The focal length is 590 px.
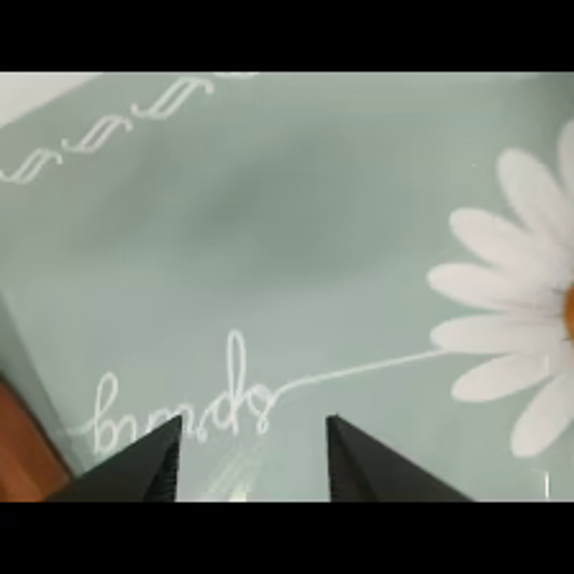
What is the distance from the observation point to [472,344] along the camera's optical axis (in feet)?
0.689

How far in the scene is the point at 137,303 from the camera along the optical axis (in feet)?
0.825

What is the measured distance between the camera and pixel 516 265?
19.7 cm

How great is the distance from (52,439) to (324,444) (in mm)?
138

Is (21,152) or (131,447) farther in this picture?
(21,152)

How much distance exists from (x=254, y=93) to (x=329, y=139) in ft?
0.103

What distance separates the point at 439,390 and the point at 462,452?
27mm

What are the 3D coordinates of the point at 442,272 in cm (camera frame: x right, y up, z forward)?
(6.7, 1.6, 20.5)

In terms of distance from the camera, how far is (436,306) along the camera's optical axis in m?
0.210

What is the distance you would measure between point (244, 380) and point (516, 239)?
0.381ft

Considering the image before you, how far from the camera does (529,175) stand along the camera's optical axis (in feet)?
0.614

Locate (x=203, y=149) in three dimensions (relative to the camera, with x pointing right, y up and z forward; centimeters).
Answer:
(-1.7, 6.4, 22.0)

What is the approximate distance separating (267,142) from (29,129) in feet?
0.341

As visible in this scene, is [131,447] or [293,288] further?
[293,288]

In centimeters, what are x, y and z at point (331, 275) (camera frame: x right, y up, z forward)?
(3.1, 1.6, 21.9)

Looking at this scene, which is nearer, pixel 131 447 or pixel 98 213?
pixel 131 447

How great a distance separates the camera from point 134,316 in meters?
0.254

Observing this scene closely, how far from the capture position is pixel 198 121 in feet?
0.715

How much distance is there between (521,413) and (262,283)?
0.106 meters

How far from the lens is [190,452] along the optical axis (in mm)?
267

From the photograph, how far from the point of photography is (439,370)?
0.217m
